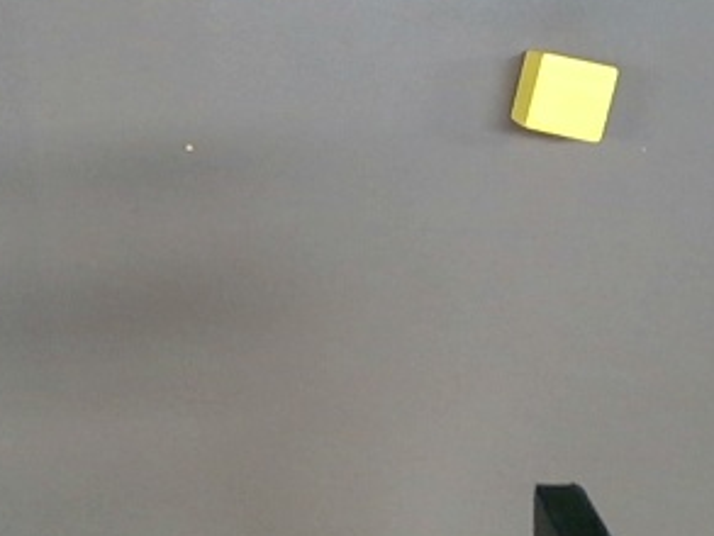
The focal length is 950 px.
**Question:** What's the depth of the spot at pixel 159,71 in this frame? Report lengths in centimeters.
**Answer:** About 62.7 cm.

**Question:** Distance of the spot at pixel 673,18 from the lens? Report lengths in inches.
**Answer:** 24.8 in from the camera.

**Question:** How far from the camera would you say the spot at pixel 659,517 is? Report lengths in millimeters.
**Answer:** Approximately 731 mm.

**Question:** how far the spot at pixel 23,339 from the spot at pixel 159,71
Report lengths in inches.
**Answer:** My estimate is 8.6 in.

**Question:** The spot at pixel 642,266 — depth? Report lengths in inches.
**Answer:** It's roughly 26.7 in from the lens.

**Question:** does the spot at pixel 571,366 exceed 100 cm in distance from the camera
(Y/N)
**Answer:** N

